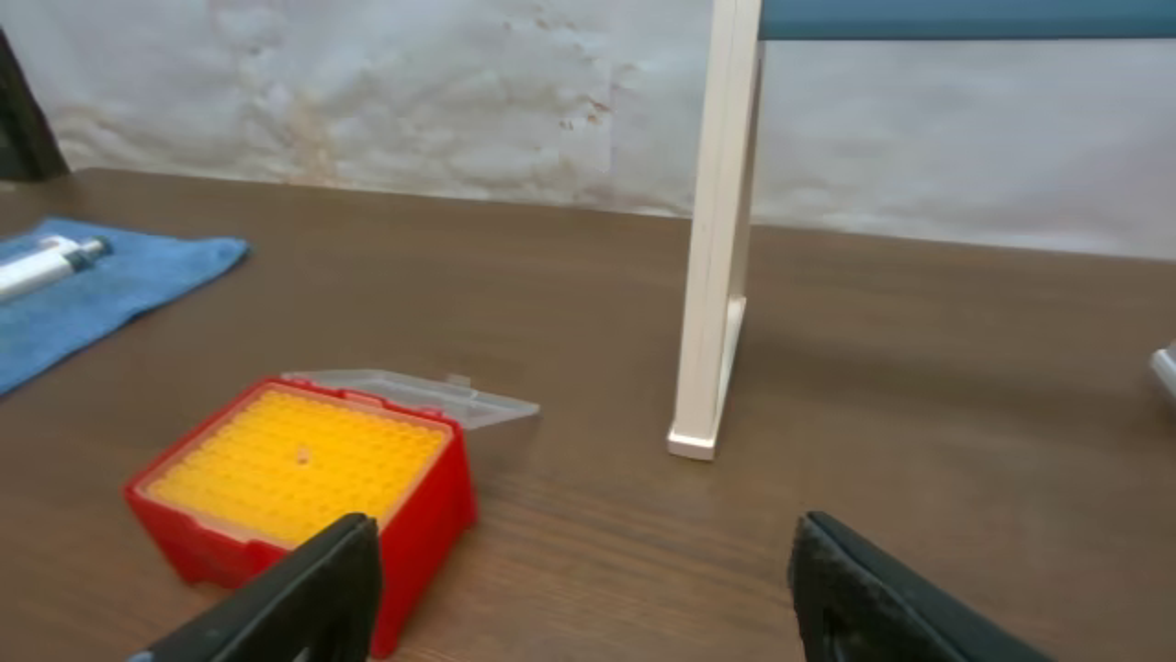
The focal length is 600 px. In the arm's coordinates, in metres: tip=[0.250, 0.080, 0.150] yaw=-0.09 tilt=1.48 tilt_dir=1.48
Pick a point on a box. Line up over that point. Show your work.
Box: at (302, 488)
Spot straight below the gripper: below the image
Gap right in the image ≈ -0.126 m
Gap up in the image ≈ 0.108 m
Image right, in the arm's axes = (cos(yaw), sin(yaw)) = (cos(-0.09), sin(-0.09)) = (0.996, -0.090)
Image up, in the arm's axes = (-sin(yaw), cos(yaw)) = (0.090, 0.996)
Move = gap right · image right + gap up · image up = -0.126 · (0.996, -0.090) + 0.108 · (0.090, 0.996) = (-0.116, 0.119) m
Target = tip + move = (0.250, 0.080) + (-0.116, 0.119) = (0.134, 0.199) m
Distance to move = √((-0.116)² + 0.119²) = 0.166 m
Lined up already (within 0.02 m)? 0.166 ≥ 0.02, so no
